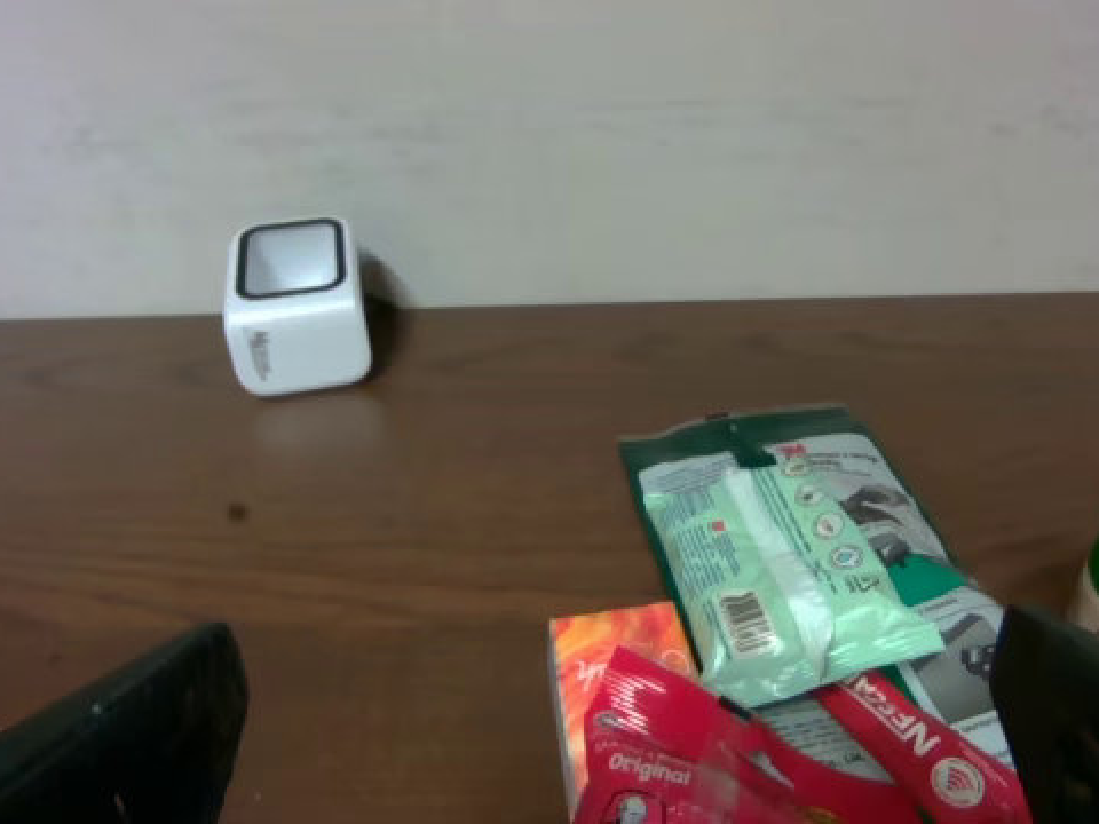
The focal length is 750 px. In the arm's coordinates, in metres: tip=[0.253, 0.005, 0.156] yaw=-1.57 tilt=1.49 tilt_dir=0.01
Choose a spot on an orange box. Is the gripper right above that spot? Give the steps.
Orange box: pixel (573, 655)
Where the gripper would land: below the picture
Gap right in the picture ≈ -0.019 m
Gap up in the picture ≈ 0.125 m
Picture right, in the arm's axes = (cos(yaw), sin(yaw)) = (cos(-1.57), sin(-1.57)) = (0.001, -1.000)
Picture up, in the arm's axes = (-sin(yaw), cos(yaw)) = (1.000, 0.001)
Move = gap right × picture right + gap up × picture up = -0.019 × (0.001, -1.000) + 0.125 × (1.000, 0.001) = (0.125, 0.019) m
Target = tip + move = (0.253, 0.005) + (0.125, 0.019) = (0.378, 0.024) m
Length of the move = √(0.125² + 0.019²) = 0.126 m
Lined up (within 0.02 m)? 0.126 ≥ 0.02, so no
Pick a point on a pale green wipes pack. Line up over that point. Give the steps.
Pale green wipes pack: pixel (761, 561)
Where the gripper would land: below the picture
Gap right in the picture ≈ 0.053 m
Gap up in the picture ≈ 0.158 m
Picture right, in the arm's axes = (cos(yaw), sin(yaw)) = (cos(-1.57), sin(-1.57)) = (0.001, -1.000)
Picture up, in the arm's axes = (-sin(yaw), cos(yaw)) = (1.000, 0.001)
Move = gap right × picture right + gap up × picture up = 0.053 × (0.001, -1.000) + 0.158 × (1.000, 0.001) = (0.158, -0.053) m
Target = tip + move = (0.253, 0.005) + (0.158, -0.053) = (0.411, -0.048) m
Length of the move = √(0.158² + (-0.053)²) = 0.167 m
Lined up before the move (within 0.02 m)? 0.167 ≥ 0.02, so no
